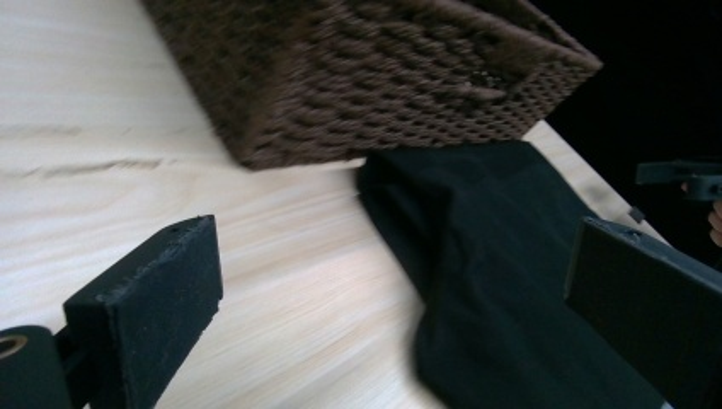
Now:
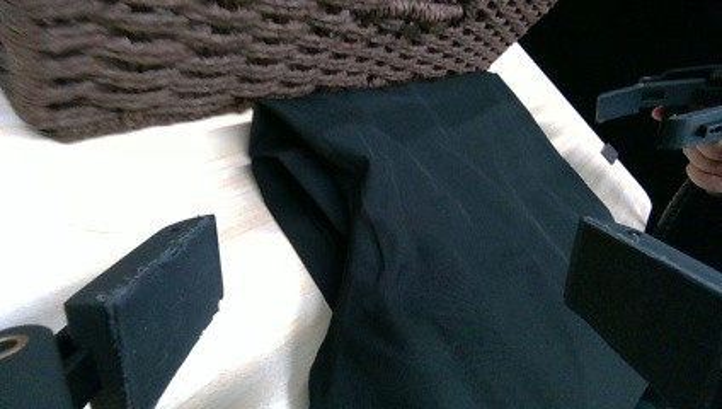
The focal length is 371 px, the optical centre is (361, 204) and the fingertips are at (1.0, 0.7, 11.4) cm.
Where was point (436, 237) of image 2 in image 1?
[499, 251]
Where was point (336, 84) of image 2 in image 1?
[411, 144]
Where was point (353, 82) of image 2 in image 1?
[422, 143]
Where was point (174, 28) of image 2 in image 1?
[333, 101]
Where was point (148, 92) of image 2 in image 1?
[306, 141]
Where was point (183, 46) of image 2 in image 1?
[333, 113]
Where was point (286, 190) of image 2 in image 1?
[387, 212]
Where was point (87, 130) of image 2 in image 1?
[265, 164]
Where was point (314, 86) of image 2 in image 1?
[397, 144]
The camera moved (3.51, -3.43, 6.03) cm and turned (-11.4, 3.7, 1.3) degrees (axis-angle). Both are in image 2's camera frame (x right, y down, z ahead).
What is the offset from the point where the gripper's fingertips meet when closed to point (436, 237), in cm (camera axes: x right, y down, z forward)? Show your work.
In image 1: (499, 251)
Lens distortion: small
With the camera's turn undone = (499, 251) rotated by (11.4, -3.7, -1.3) degrees = (472, 174)
Parallax in y = 174 − 237 = -63 px
Pixels from centre = 174 − 204 = -30 px
Depth = (focal length × move down − pixels from centre × move ahead) ÷ parallax = (371 × (-3.43) − (-30) × 6.03) ÷ (-63) = (-1272.53 − (-180.9)) ÷ (-63) = -1091.63 ÷ (-63) = 17.3 cm
Right of the camera = (x − centre x) × depth ÷ focal length = (436 − 361) × 17.3 ÷ 371 = 3.5 cm
Down from the camera = (y − centre y) × depth ÷ focal length = (237 − 204) × 17.3 ÷ 371 = 1.5 cm
From the fingertips = (right, down, depth) − fingertips = (3.5, 1.5, 17.3) − (1.0, 0.7, 11.4) = (2.5, 0.8, 5.9) cm
Would closing now pinch that exact spot? no
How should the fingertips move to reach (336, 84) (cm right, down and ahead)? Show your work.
In image 1: (411, 144)
Lens distortion: small
With the camera's turn undone = (411, 144) rotated by (11.4, -3.7, -1.3) degrees = (386, 64)
Parallax in x = 386 − 336 = 50 px
Pixels from centre = 386 − 361 = 25 px
Depth = (focal length × move right − pixels from centre × move ahead) ÷ parallax = (371 × 3.51 − 25 × 6.03) ÷ 50 = (1302.21 − 150.75) ÷ 50 = 1151.46 ÷ 50 = 23.0 cm
Right of the camera = (x − centre x) × depth ÷ focal length = (336 − 361) × 23.0 ÷ 371 = -1.5 cm
Down from the camera = (y − centre y) × depth ÷ focal length = (84 − 204) × 23.0 ÷ 371 = -7.4 cm
From the fingertips = (right, down, depth) − fingertips = (-1.5, -7.4, 23.0) − (1.0, 0.7, 11.4) = (-2.5, -8.1, 11.6) cm
Would closing now pinch that exact spot? no
